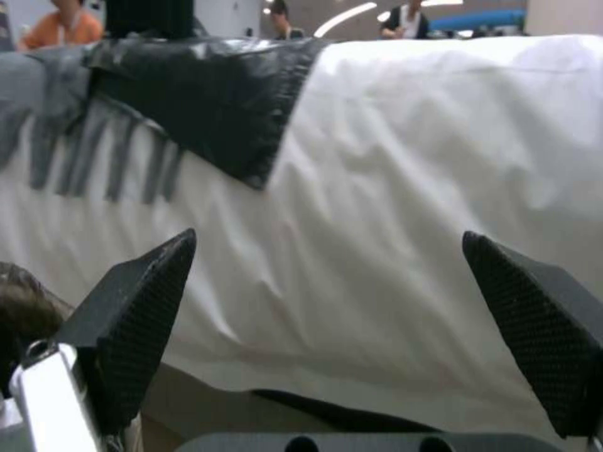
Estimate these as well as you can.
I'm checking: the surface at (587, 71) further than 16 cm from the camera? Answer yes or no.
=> yes
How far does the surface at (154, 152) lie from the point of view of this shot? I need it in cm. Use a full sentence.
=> Along the camera's viewing axis, the surface at (154, 152) is 39 cm out.
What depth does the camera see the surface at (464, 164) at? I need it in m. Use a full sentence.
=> The surface at (464, 164) sits 0.29 m from the camera.
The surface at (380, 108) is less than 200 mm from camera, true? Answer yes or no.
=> no
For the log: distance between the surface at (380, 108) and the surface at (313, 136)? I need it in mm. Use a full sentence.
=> The distance from the surface at (380, 108) to the surface at (313, 136) is 71 mm.
